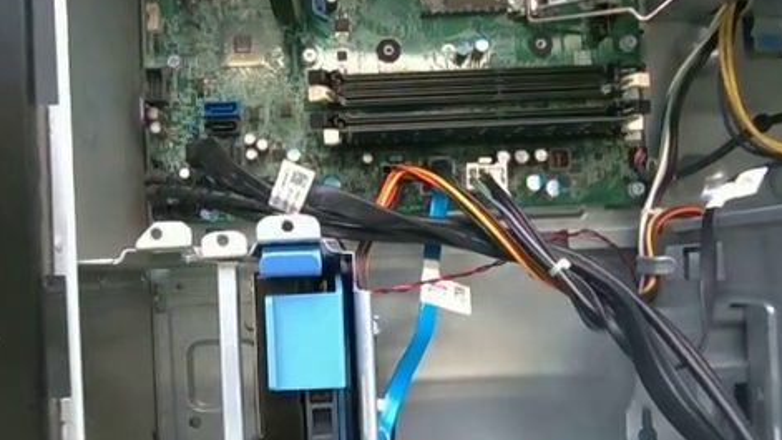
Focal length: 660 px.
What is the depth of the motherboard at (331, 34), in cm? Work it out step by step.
Real span ≈ 24.3 cm
Endpoints: (145, 34), (640, 34)
Apparent span = 640 - 145 = 495 px
Distance from the camera = focal length * real span / apparent span = 660 * 24.3 / 495 = 32.4 cm
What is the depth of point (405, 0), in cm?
32.2
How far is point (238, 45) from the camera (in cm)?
32.1
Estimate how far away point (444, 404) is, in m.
0.340
